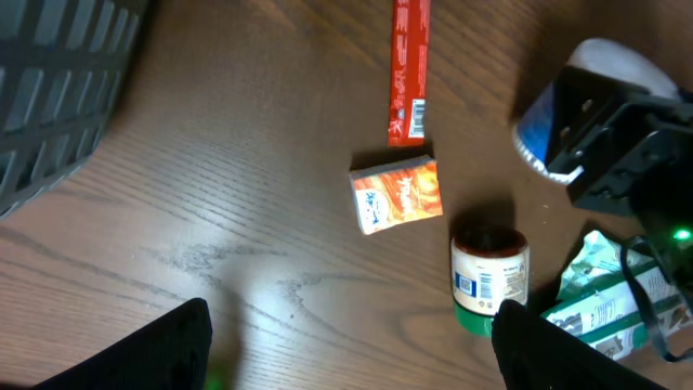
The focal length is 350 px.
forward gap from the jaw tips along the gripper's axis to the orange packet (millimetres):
195
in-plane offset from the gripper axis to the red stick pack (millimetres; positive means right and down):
(46, -50)
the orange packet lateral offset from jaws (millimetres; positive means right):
39
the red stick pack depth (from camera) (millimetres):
286
